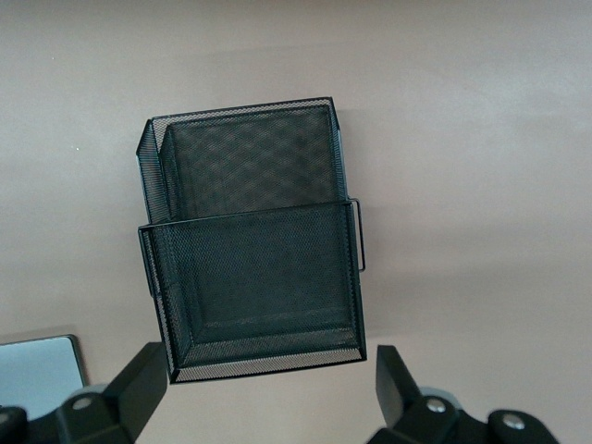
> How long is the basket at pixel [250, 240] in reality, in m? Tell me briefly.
0.376 metres end to end.
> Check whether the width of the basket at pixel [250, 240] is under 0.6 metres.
Yes
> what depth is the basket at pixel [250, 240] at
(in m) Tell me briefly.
Close to 0.563 metres.
